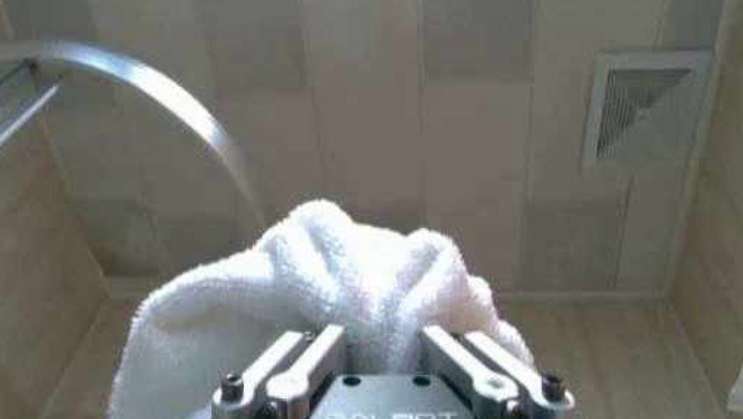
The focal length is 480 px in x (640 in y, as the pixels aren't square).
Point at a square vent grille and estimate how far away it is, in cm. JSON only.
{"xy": [645, 91], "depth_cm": 131.8}
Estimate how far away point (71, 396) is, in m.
1.550
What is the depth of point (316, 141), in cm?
149.6
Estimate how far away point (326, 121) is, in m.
1.465
